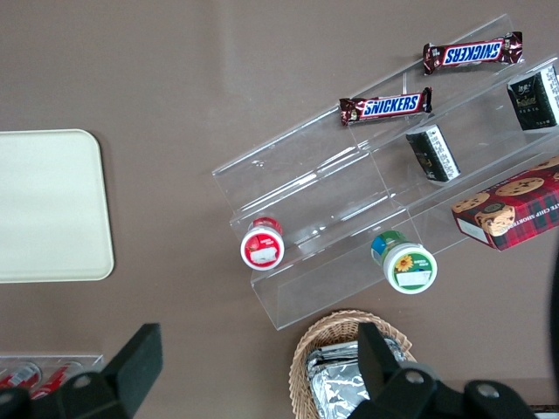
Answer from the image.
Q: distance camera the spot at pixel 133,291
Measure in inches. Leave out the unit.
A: 24.0
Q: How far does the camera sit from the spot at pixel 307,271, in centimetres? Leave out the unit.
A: 58.0
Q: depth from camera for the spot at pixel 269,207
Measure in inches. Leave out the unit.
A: 22.6
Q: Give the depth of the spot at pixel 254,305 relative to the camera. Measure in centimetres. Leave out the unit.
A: 61.4
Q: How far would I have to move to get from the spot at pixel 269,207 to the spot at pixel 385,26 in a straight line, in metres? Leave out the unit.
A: 0.331
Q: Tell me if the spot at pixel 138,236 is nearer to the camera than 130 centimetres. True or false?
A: True.
